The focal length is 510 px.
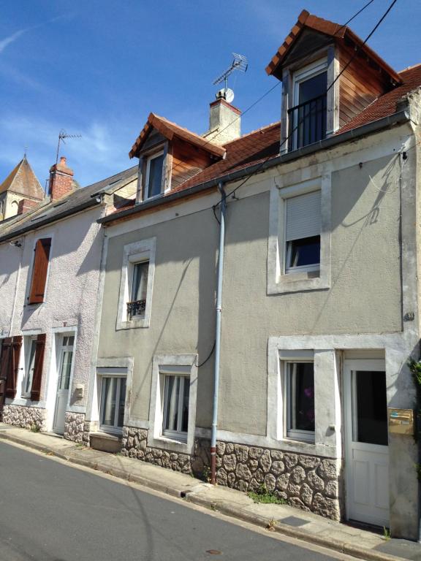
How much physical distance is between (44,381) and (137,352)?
3.77 meters

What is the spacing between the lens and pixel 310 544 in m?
5.83

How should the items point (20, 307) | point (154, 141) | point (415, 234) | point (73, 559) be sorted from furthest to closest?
point (20, 307)
point (154, 141)
point (415, 234)
point (73, 559)

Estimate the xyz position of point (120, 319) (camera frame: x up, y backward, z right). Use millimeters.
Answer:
(-847, -10984, -1940)

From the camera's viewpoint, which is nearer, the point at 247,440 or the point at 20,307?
the point at 247,440

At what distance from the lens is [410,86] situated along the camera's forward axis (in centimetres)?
847

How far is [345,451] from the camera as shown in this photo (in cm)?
682

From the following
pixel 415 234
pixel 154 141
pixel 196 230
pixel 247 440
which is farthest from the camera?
pixel 154 141

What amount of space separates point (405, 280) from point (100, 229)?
25.9 feet

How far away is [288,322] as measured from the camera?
7.67 meters

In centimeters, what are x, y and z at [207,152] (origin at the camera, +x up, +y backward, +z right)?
(300, -1184, -8)

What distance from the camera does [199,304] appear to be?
363 inches

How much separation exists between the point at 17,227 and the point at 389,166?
1444cm

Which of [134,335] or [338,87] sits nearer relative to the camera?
[338,87]

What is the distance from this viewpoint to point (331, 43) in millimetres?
8305

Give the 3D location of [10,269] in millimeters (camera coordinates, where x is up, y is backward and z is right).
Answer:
(328, -15672, -6181)

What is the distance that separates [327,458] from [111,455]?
5.01 metres

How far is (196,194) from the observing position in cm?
981

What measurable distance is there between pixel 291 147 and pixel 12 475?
7.07 meters

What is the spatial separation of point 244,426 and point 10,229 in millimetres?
14219

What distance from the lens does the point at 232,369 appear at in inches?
328

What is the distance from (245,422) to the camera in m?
7.91

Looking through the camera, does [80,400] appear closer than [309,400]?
No
